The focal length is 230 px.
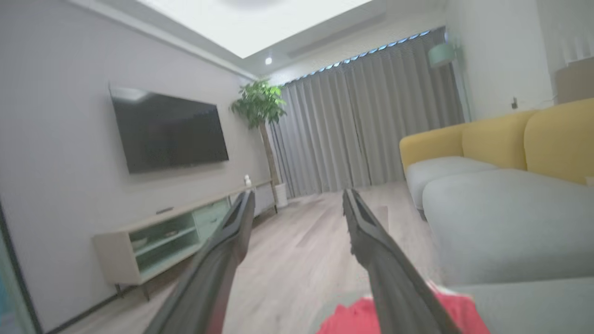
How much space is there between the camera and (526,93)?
5.518ft

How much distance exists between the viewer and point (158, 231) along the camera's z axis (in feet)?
5.870

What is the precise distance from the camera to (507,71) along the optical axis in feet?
6.149

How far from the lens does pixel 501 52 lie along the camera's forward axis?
6.224 ft

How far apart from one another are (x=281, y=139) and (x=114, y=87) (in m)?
2.821

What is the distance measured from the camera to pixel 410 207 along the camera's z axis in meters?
2.199

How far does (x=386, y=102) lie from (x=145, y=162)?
336.1cm

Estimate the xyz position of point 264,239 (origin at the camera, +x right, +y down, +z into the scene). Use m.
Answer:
(-0.328, 0.622, 2.242)

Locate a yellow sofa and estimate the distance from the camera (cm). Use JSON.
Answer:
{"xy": [496, 139], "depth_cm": 162.4}

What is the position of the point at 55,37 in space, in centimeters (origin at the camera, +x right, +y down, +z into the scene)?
(-171.4, -99.0, 147.9)

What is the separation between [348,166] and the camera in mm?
3946

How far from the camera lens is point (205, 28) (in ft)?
8.436

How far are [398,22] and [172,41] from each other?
310.3cm

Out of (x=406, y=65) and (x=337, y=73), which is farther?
(x=337, y=73)

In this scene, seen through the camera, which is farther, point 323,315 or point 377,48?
point 377,48

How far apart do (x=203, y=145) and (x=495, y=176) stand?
2.547 m

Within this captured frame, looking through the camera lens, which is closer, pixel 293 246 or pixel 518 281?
pixel 518 281

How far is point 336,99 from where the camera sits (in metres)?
3.856
